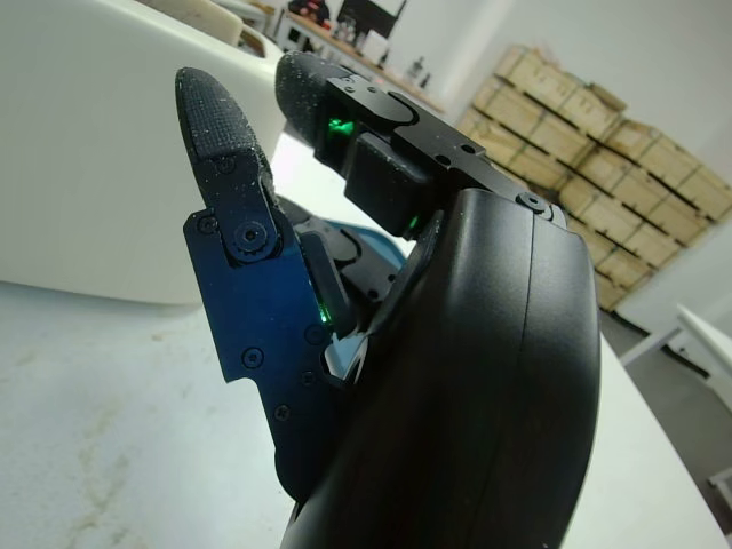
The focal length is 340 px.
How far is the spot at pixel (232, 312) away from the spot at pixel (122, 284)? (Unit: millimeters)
Around 173 mm.
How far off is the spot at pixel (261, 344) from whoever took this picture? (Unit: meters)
That's 0.072 m.
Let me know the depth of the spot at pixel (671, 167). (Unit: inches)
Estimated at 95.4 in.
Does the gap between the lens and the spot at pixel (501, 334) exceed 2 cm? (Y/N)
Y.
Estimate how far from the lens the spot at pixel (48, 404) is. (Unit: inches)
Depth: 6.3 in.
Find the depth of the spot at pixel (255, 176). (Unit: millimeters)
About 75 mm.
